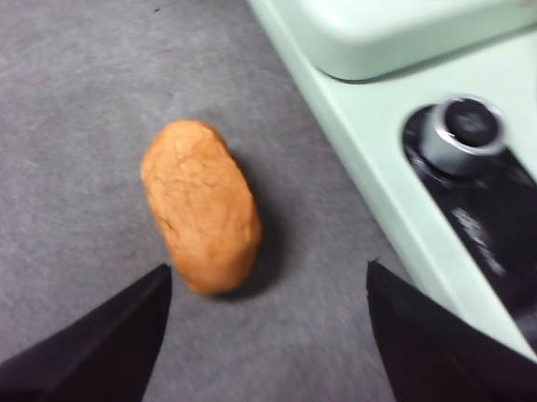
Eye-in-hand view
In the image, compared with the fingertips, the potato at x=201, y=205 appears higher.
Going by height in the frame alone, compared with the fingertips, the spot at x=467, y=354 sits lower.
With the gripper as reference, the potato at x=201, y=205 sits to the left.
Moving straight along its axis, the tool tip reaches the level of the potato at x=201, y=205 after 7.6 cm.
